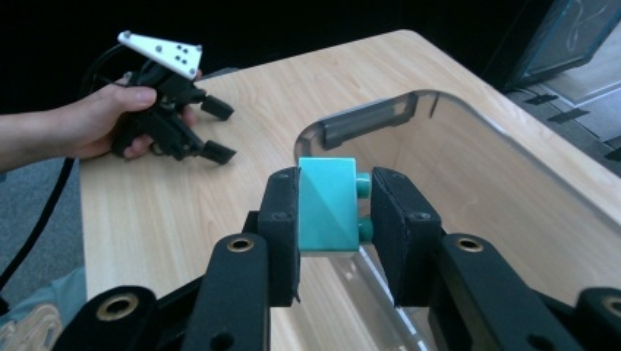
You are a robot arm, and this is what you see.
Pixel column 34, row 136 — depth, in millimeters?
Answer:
332
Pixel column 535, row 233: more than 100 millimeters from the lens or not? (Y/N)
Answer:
Y
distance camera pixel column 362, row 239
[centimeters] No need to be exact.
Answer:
10
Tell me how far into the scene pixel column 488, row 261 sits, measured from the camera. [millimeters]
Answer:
63
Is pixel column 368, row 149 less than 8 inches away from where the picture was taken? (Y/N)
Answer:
N
